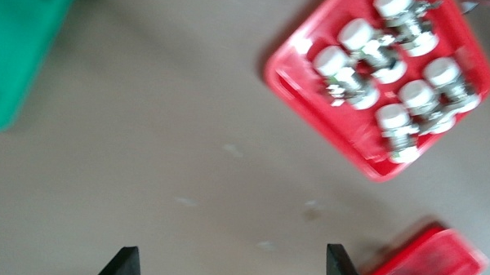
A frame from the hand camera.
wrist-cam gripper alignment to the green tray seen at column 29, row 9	left 24.9 cm and up 18.5 cm
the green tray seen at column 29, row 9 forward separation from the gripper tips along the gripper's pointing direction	21.3 cm
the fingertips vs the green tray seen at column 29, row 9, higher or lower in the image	lower
